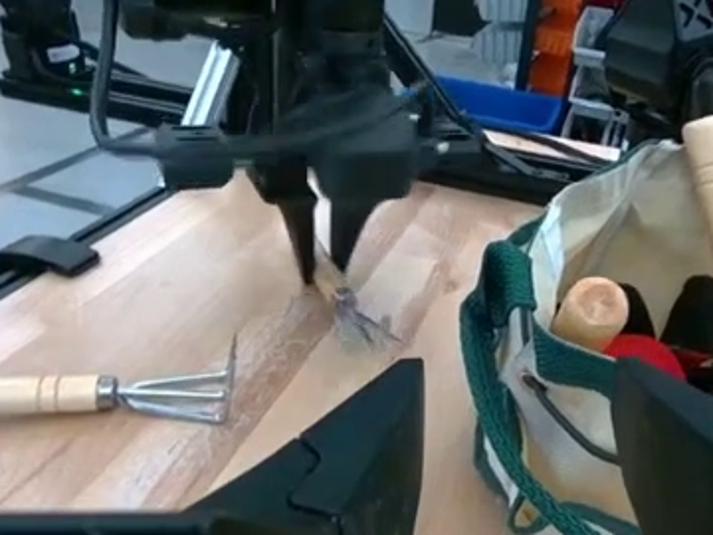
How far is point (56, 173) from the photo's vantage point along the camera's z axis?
105.38 inches

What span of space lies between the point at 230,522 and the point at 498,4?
2.720 meters

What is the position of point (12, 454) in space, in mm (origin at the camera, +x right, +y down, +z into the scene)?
(-145, 80, 298)

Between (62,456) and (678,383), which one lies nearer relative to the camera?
(678,383)

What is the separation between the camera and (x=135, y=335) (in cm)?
37.1

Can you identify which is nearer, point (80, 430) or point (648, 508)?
point (648, 508)

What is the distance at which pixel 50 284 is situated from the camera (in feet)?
1.360

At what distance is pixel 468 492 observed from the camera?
0.278m

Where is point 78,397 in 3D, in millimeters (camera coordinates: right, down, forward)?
(-124, 59, 312)

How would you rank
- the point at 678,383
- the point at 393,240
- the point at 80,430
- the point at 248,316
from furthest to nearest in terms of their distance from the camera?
the point at 393,240 > the point at 248,316 > the point at 80,430 > the point at 678,383

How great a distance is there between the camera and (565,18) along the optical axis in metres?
2.338

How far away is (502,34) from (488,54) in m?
0.100

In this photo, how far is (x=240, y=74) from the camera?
0.578 metres

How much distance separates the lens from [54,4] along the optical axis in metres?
0.663

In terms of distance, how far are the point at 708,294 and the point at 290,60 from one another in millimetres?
229

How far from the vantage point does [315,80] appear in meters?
0.326

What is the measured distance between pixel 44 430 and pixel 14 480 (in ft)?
0.092

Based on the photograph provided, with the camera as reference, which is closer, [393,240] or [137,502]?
[137,502]

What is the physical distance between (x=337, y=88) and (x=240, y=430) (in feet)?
0.563

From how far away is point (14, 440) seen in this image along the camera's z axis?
1.004 feet

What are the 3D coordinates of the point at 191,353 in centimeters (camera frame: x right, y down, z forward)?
(-8.6, 4.6, 35.8)

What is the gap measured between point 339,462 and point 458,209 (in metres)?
0.456

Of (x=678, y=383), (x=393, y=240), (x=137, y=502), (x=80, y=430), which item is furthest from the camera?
(x=393, y=240)
